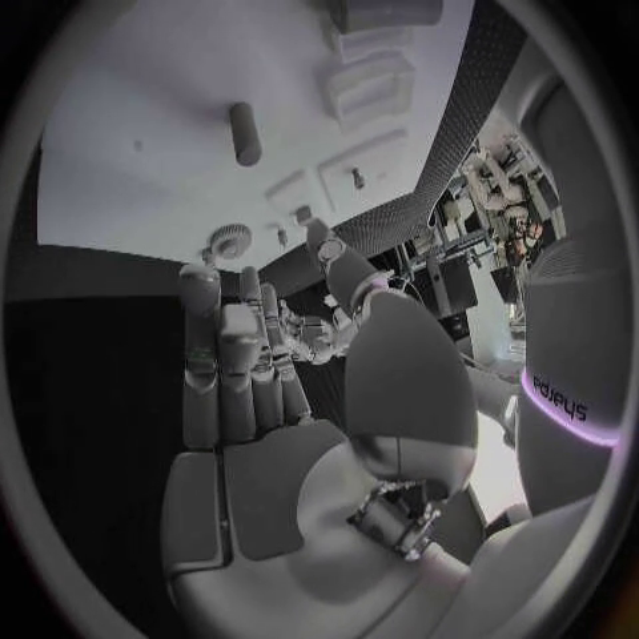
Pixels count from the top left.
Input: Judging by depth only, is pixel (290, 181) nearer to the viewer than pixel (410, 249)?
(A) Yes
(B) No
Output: (A) Yes
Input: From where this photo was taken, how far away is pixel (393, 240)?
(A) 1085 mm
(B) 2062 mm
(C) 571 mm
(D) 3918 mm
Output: (C) 571 mm
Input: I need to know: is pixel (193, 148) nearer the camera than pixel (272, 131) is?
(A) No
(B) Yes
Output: (B) Yes
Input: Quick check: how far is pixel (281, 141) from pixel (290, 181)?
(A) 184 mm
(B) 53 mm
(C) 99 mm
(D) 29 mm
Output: (B) 53 mm
